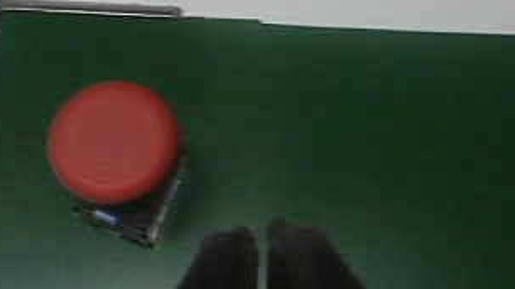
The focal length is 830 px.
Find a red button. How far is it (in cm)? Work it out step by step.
Pixel: (113, 136)
Edge pixels: (48, 142), (178, 142)
Size in the image = 178 − 48 = 130 px
True size ≈ 3.9 cm
Distance from the camera = focal length × true size ÷ size in the image = 830 × 3.9 ÷ 130 = 24.9 cm
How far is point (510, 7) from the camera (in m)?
0.426
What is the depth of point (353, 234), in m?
0.319
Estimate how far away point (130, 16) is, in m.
0.341
